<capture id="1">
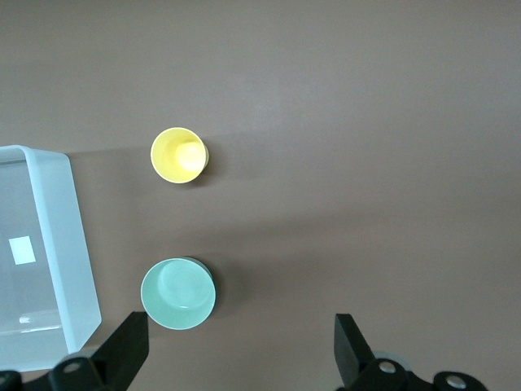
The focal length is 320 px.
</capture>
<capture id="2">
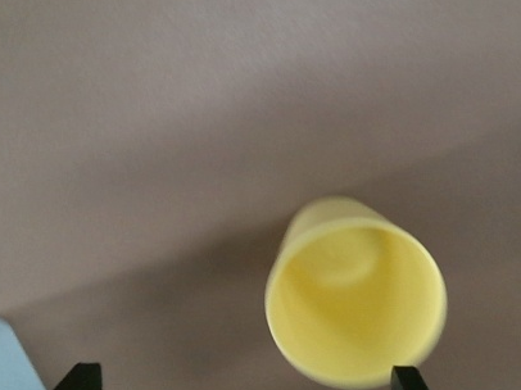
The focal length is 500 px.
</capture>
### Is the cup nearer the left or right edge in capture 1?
Left.

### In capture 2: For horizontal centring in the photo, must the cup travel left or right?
Left.

